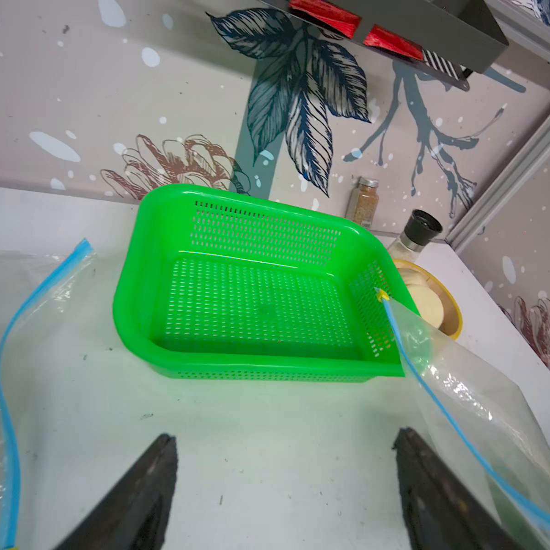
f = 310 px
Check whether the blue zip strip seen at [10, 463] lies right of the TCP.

no

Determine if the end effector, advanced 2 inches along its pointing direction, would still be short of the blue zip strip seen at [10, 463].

yes

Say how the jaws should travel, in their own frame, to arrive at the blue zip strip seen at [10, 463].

left: 8.5 inches; down: 6.0 inches; forward: 3.6 inches

